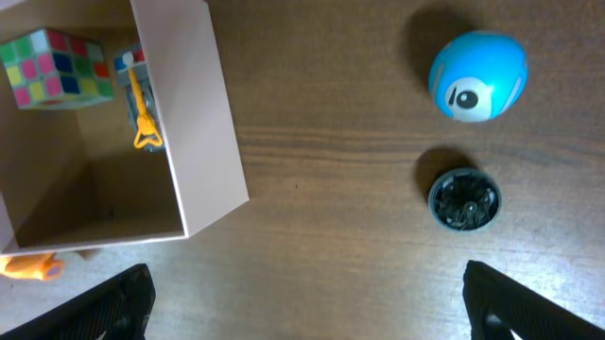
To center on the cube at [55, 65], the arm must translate left.
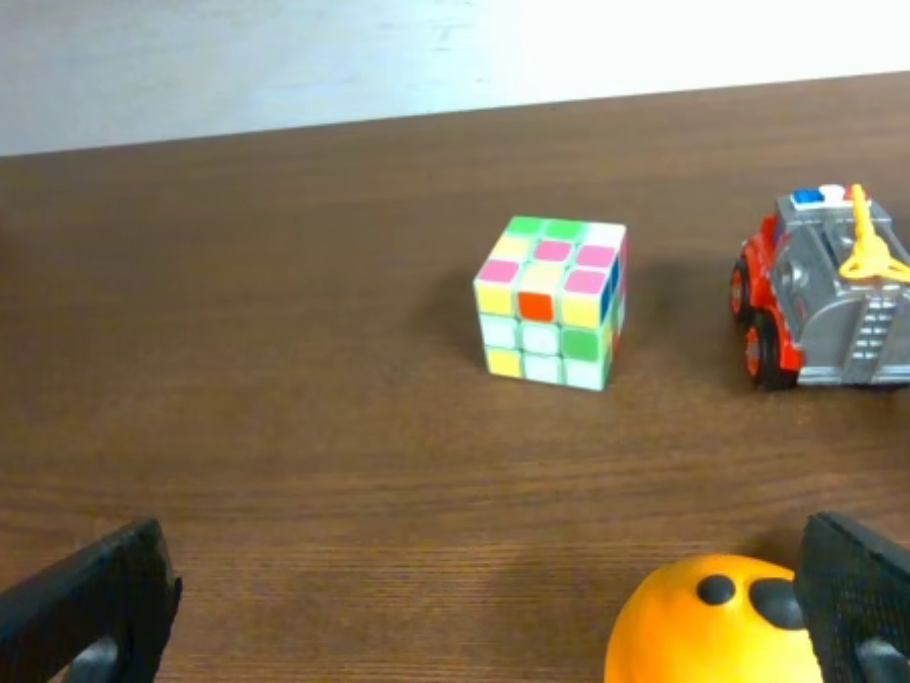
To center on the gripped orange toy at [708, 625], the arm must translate right.
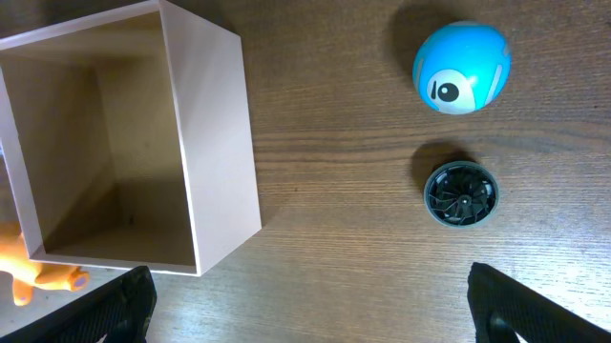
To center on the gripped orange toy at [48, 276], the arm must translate left.
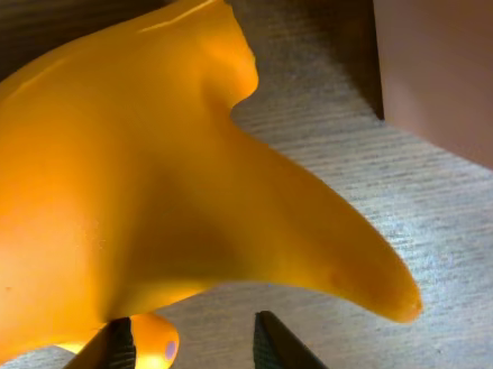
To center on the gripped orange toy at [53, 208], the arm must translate left.
